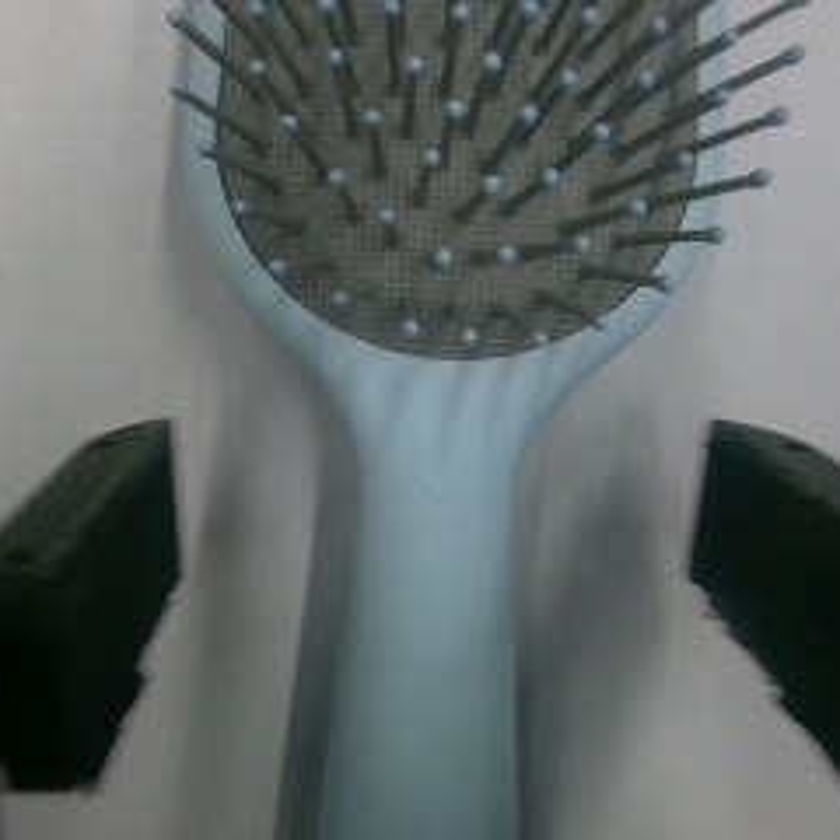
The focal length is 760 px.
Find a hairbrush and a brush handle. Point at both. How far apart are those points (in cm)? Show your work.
Hairbrush: pixel (456, 183), depth ≈ 8.7 cm
Brush handle: pixel (418, 775), depth ≈ 9.0 cm
Difference across the image ≈ 6.9 cm
Depth difference = 9.0 - 8.7 = 0.3 cm
Straight-line distance = sqrt(difference across the image^2 + depth difference^2) = sqrt(6.9^2 + 0.3^2) = 6.9 cm
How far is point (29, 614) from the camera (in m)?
0.061
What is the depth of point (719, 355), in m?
0.117
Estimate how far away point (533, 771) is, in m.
0.113
